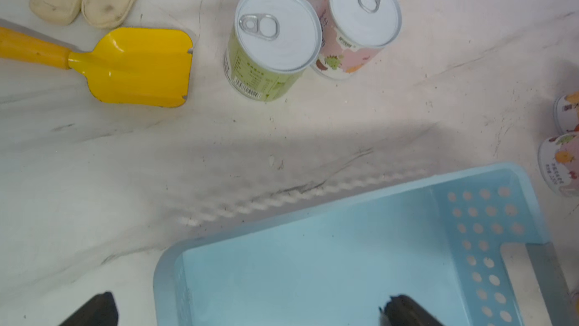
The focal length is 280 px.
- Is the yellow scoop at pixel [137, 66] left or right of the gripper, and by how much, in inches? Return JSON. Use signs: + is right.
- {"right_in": -4.1}
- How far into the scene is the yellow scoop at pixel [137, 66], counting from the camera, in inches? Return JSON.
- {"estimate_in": 9.8}
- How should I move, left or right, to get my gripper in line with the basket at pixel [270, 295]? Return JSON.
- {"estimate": "right"}
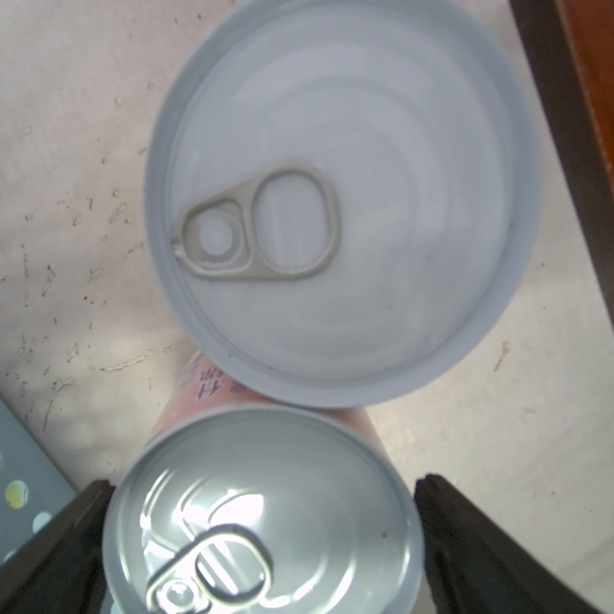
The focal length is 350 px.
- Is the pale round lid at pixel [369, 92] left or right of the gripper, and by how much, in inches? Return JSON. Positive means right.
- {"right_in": 0.7}
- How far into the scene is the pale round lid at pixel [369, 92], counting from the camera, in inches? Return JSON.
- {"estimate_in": 2.5}
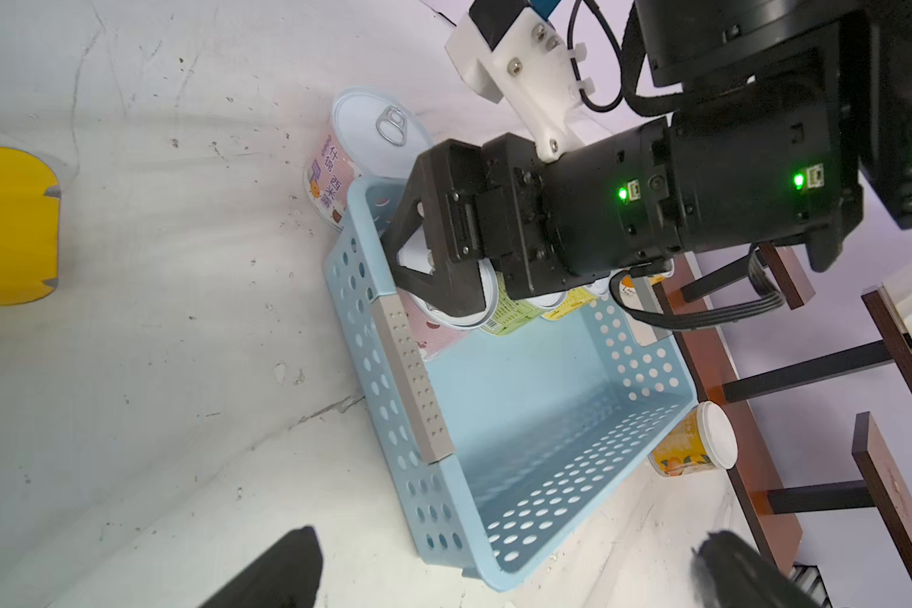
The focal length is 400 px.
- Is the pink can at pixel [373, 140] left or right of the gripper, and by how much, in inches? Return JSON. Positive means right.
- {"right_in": -3.6}
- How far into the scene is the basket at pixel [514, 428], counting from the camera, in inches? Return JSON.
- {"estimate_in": 13.0}
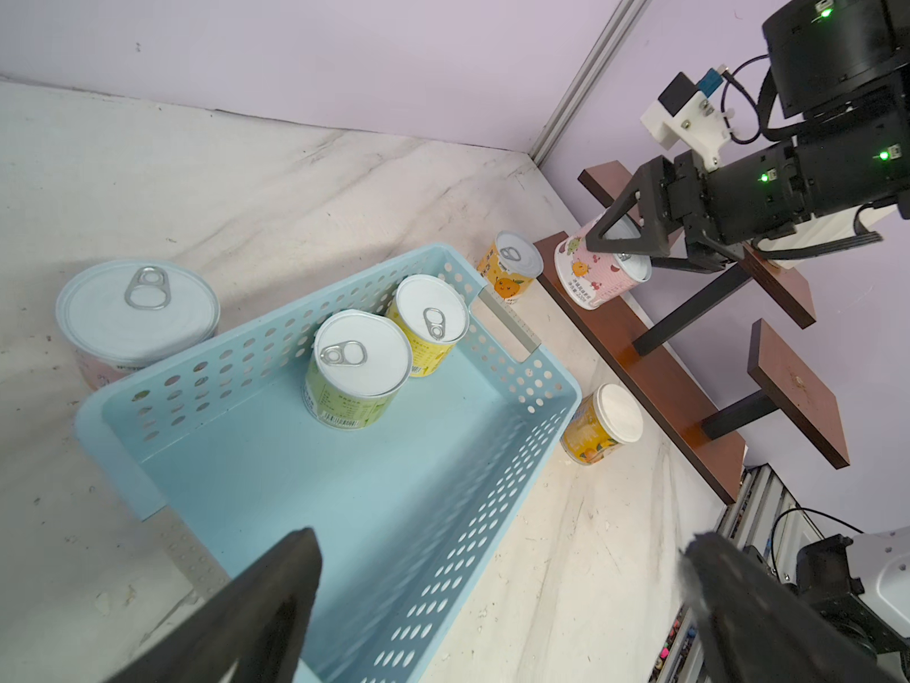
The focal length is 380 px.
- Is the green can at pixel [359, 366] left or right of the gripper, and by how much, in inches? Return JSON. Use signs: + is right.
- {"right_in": -4.5}
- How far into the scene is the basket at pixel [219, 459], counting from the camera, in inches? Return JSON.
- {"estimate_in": 10.5}
